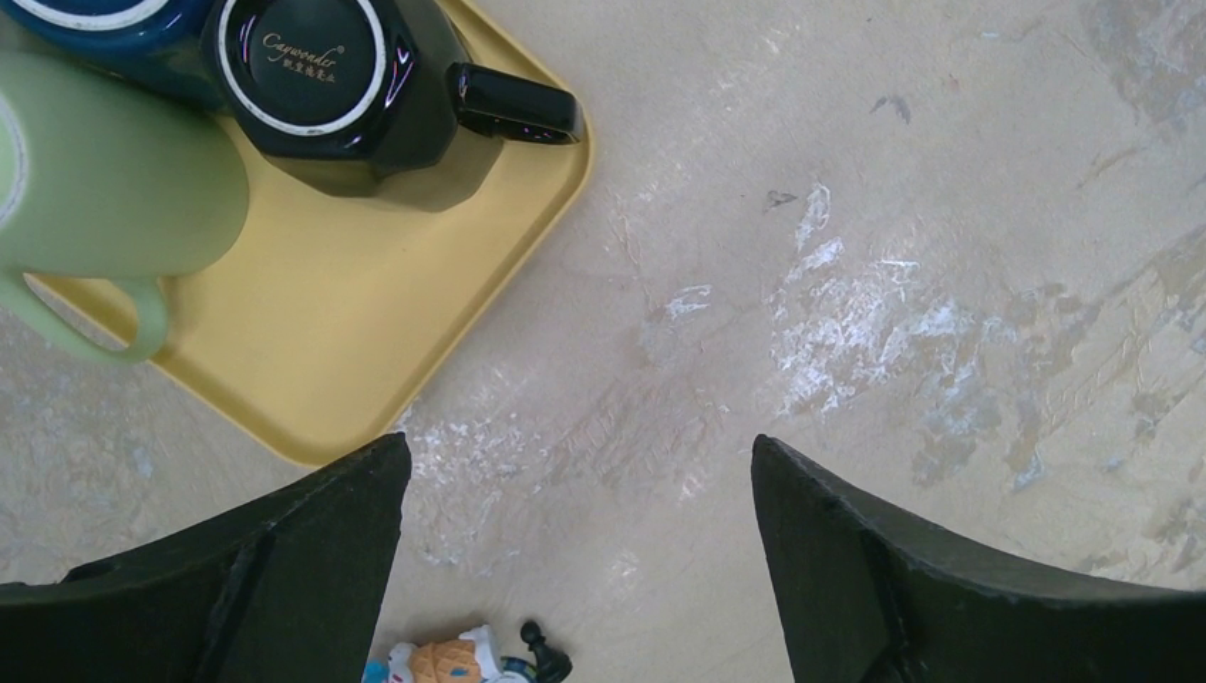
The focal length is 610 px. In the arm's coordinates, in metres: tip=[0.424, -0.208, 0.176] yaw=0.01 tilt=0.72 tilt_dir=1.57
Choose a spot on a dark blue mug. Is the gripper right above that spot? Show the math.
Dark blue mug: pixel (135, 36)
Going straight down, the gripper lands at: (588, 356)
Offset right in the picture: about -0.147 m
Offset up in the picture: about 0.115 m
Picture right, in the arm's axes = (cos(yaw), sin(yaw)) = (cos(0.01), sin(0.01)) = (1.000, 0.010)
Picture up, in the arm's axes = (-sin(yaw), cos(yaw)) = (-0.010, 1.000)
Move = offset right * picture right + offset up * picture up = -0.147 * (1.000, 0.010) + 0.115 * (-0.010, 1.000) = (-0.148, 0.114) m
New position = tip + move = (0.424, -0.208) + (-0.148, 0.114) = (0.276, -0.094) m
Distance to move = sqrt((-0.148)^2 + 0.114^2) = 0.187 m
Lined up (within 0.02 m)? 0.187 >= 0.02, so no
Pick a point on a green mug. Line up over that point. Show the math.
Green mug: pixel (123, 177)
Going straight down, the gripper lands at: (588, 356)
Offset right in the picture: about -0.163 m
Offset up in the picture: about 0.073 m
Picture right, in the arm's axes = (cos(yaw), sin(yaw)) = (cos(0.01), sin(0.01)) = (1.000, 0.010)
Picture up, in the arm's axes = (-sin(yaw), cos(yaw)) = (-0.010, 1.000)
Move = offset right * picture right + offset up * picture up = -0.163 * (1.000, 0.010) + 0.073 * (-0.010, 1.000) = (-0.164, 0.071) m
New position = tip + move = (0.424, -0.208) + (-0.164, 0.071) = (0.260, -0.137) m
Distance to move = sqrt((-0.164)^2 + 0.071^2) = 0.179 m
Lined up already (within 0.02 m)? 0.179 >= 0.02, so no
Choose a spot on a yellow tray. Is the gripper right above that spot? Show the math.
Yellow tray: pixel (329, 313)
Going straight down, the gripper lands at: (588, 356)
Offset right in the picture: about -0.126 m
Offset up in the picture: about 0.020 m
Picture right, in the arm's axes = (cos(yaw), sin(yaw)) = (cos(0.01), sin(0.01)) = (1.000, 0.010)
Picture up, in the arm's axes = (-sin(yaw), cos(yaw)) = (-0.010, 1.000)
Move = offset right * picture right + offset up * picture up = -0.126 * (1.000, 0.010) + 0.020 * (-0.010, 1.000) = (-0.126, 0.019) m
New position = tip + move = (0.424, -0.208) + (-0.126, 0.019) = (0.298, -0.189) m
Distance to move = sqrt((-0.126)^2 + 0.019^2) = 0.127 m
Lined up (within 0.02 m)? 0.127 >= 0.02, so no
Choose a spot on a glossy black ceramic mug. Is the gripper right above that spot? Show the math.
Glossy black ceramic mug: pixel (361, 96)
Going straight down, the gripper lands at: (588, 356)
Offset right in the picture: about -0.064 m
Offset up in the picture: about 0.092 m
Picture right, in the arm's axes = (cos(yaw), sin(yaw)) = (cos(0.01), sin(0.01)) = (1.000, 0.010)
Picture up, in the arm's axes = (-sin(yaw), cos(yaw)) = (-0.010, 1.000)
Move = offset right * picture right + offset up * picture up = -0.064 * (1.000, 0.010) + 0.092 * (-0.010, 1.000) = (-0.065, 0.091) m
New position = tip + move = (0.424, -0.208) + (-0.065, 0.091) = (0.359, -0.117) m
Distance to move = sqrt((-0.065)^2 + 0.091^2) = 0.112 m
Lined up (within 0.02 m)? 0.112 >= 0.02, so no
